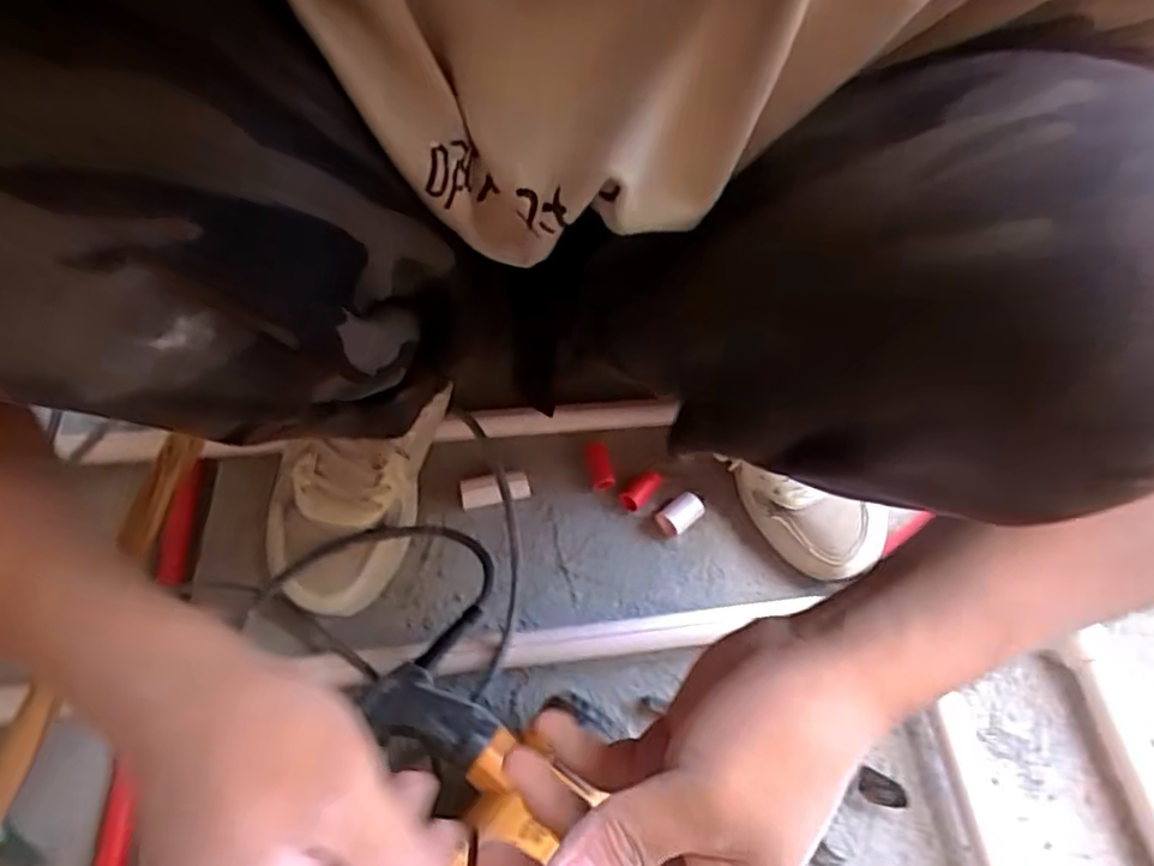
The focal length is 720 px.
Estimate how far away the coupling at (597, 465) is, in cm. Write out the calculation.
Opposite edges: (592, 440), (605, 490)
Actual size ≈ 4.6 cm
Size in pixels = √((605 − 592)² + (490 − 440)²) = 52 px
Depth = focal length × actual size ÷ size in pixels = 720 × 4.6 ÷ 52 = 63.7 cm
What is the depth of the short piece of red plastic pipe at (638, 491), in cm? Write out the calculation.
Opposite edges: (623, 508), (659, 473)
Actual size ≈ 4.4 cm
Size in pixels = √((659 − 623)² + (508 − 473)²) = 50 px
Depth = focal length × actual size ÷ size in pixels = 720 × 4.4 ÷ 50 = 63.4 cm
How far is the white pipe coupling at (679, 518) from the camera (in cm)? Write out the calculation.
Opposite edges: (660, 531), (701, 498)
Actual size ≈ 4.6 cm
Size in pixels = √((701 − 660)² + (531 − 498)²) = 53 px
Depth = focal length × actual size ÷ size in pixels = 720 × 4.6 ÷ 53 = 62.5 cm
